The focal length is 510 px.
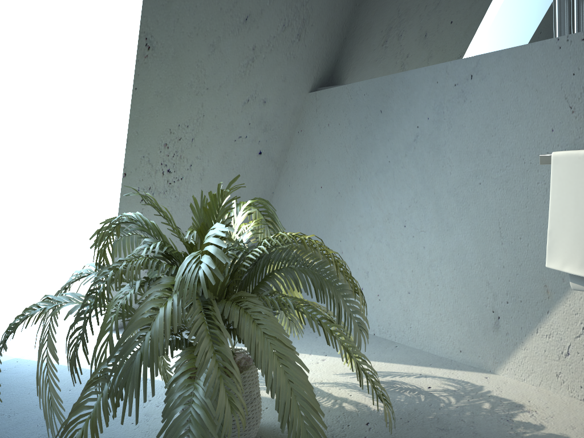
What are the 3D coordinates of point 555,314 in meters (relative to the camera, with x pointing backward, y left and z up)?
(-1.77, -0.92, -0.33)

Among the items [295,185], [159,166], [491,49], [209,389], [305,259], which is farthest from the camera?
[295,185]

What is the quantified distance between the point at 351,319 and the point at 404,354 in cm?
75

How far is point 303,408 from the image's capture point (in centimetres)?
130

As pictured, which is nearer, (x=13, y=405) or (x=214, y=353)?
(x=214, y=353)

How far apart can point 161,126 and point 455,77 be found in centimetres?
125

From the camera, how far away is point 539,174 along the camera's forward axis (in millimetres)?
1737

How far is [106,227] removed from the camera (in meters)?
1.60

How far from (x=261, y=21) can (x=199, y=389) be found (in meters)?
1.60

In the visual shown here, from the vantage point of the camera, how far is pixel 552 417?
1667mm

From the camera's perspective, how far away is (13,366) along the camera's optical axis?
8.37ft

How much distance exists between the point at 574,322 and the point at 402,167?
0.89 m

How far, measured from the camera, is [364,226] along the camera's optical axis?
96.2 inches

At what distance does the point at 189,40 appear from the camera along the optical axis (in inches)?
80.2

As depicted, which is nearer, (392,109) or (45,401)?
(45,401)

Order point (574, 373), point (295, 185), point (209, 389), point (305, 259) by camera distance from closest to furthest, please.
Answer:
point (209, 389), point (305, 259), point (574, 373), point (295, 185)

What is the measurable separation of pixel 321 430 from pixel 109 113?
168 centimetres

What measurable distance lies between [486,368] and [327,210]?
1.07m

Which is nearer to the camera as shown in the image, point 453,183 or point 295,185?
point 453,183

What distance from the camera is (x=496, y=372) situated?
1994 millimetres

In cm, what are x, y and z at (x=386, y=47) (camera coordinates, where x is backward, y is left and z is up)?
(-232, -43, 79)

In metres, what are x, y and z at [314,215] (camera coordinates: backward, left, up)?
(-2.73, -0.12, 0.02)

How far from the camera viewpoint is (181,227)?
2732mm
